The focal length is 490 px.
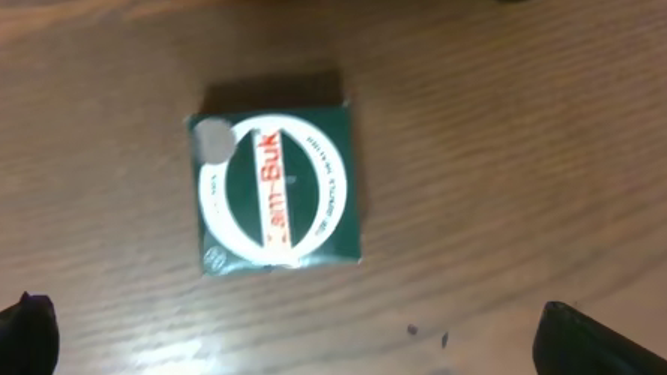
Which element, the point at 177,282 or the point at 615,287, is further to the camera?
the point at 615,287

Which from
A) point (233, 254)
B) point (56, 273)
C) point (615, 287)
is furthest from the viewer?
point (615, 287)

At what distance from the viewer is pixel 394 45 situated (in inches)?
8.35

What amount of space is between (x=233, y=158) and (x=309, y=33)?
2.61 inches

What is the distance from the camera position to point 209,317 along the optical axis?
21.7 cm

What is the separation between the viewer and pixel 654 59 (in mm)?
223

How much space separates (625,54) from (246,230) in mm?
183

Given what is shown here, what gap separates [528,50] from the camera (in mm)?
217

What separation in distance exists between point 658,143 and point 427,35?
11.6 centimetres

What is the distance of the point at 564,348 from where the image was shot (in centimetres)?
9.2

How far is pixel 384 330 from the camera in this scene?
0.226 metres

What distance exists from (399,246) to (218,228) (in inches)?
3.28

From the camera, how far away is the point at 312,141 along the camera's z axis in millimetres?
186

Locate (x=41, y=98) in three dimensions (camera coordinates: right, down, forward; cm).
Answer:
(-12.5, -3.8, 19.7)

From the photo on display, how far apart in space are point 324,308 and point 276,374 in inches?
1.47

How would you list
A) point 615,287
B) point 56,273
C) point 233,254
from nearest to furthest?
point 233,254 < point 56,273 < point 615,287

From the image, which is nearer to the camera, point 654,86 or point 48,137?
point 48,137

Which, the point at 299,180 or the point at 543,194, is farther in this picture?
the point at 543,194

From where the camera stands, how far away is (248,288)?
21.7 centimetres

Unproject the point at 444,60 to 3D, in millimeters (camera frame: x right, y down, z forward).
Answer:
(48, -56, 215)

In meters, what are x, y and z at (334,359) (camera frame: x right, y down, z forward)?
(0.000, 0.077, 0.225)

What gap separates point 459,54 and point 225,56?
102 mm

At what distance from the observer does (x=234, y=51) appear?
204mm
